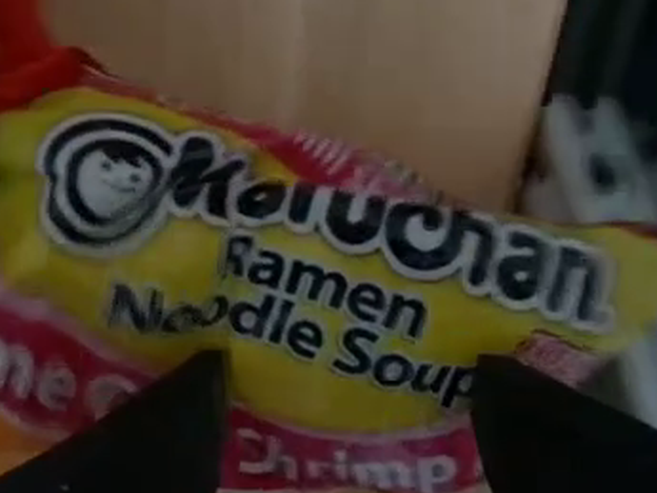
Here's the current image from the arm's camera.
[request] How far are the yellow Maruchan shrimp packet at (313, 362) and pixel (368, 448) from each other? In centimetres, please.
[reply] 2 centimetres
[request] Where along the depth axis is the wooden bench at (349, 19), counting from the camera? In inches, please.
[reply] 5 inches
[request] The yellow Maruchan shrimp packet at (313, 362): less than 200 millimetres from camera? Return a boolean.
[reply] True
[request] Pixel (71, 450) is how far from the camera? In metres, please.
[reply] 0.07 metres
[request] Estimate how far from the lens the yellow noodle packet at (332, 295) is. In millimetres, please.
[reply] 100 millimetres
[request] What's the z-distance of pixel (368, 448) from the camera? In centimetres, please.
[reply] 11 centimetres
